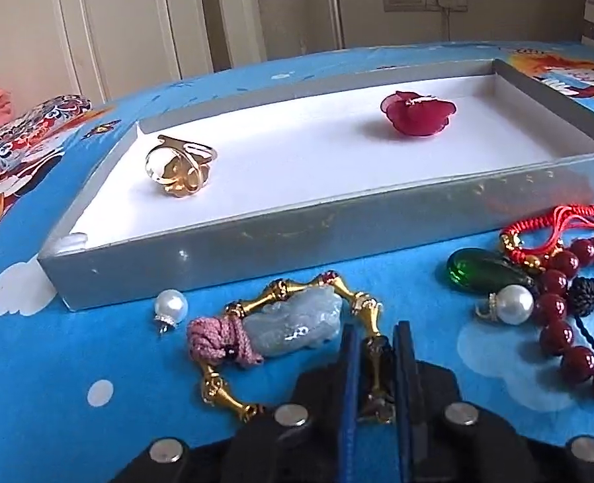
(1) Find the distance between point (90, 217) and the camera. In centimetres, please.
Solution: 21 centimetres.
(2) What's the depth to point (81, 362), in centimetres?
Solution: 15 centimetres.
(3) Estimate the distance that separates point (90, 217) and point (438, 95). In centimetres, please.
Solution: 26 centimetres.
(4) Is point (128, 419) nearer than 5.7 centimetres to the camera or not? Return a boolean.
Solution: False
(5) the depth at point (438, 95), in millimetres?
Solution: 285 millimetres.
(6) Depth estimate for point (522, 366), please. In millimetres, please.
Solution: 110 millimetres.
